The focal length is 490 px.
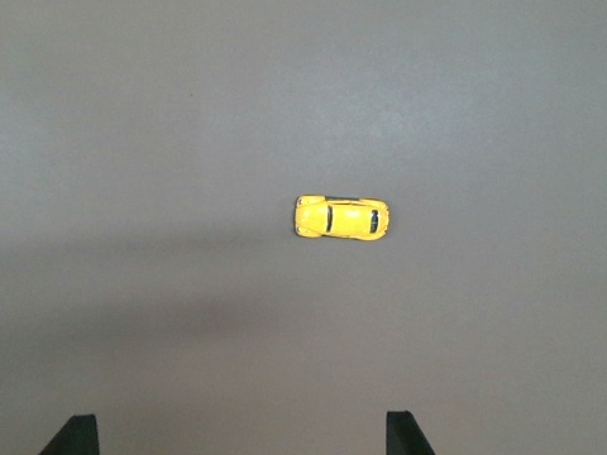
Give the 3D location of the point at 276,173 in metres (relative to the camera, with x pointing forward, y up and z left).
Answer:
(0.565, 0.061, 0.032)

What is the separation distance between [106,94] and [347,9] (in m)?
0.284

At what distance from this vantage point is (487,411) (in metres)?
0.603

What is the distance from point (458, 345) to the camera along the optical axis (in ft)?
1.944

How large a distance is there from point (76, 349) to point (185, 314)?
0.142 metres

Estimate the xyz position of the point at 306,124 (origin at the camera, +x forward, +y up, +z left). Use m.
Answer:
(0.559, 0.116, -0.003)

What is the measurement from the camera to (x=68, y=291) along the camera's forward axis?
1.865ft

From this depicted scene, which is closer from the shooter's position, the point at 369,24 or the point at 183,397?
the point at 369,24

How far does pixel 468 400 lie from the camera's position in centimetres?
60.0

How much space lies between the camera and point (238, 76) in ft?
1.800

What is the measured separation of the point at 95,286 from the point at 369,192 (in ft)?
1.125

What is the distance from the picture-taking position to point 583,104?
1.844ft

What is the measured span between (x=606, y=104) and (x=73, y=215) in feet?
2.026

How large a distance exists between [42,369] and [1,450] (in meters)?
0.125

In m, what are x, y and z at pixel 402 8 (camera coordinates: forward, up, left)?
(0.544, 0.239, -0.107)

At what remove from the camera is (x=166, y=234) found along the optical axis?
1.861 ft

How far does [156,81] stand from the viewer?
54.7cm

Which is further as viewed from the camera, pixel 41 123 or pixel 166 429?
pixel 166 429

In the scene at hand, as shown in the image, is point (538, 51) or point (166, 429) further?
point (166, 429)

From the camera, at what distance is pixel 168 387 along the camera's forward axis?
0.586 metres

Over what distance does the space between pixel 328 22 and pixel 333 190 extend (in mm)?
184
